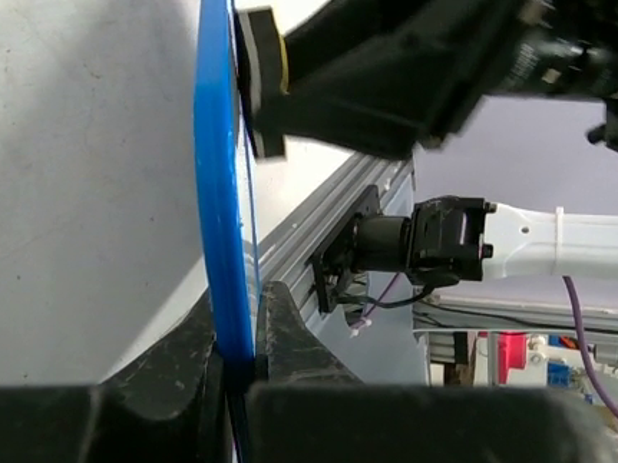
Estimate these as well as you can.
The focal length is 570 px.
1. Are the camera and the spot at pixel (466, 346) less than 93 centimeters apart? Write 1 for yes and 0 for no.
0
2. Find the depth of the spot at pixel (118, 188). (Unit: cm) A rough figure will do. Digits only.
30
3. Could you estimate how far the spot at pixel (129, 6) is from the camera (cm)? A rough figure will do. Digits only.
30
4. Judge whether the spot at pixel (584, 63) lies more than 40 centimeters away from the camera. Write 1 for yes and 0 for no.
0
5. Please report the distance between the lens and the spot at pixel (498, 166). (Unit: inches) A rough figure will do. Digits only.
33
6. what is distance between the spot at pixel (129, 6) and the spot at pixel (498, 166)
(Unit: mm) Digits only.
658
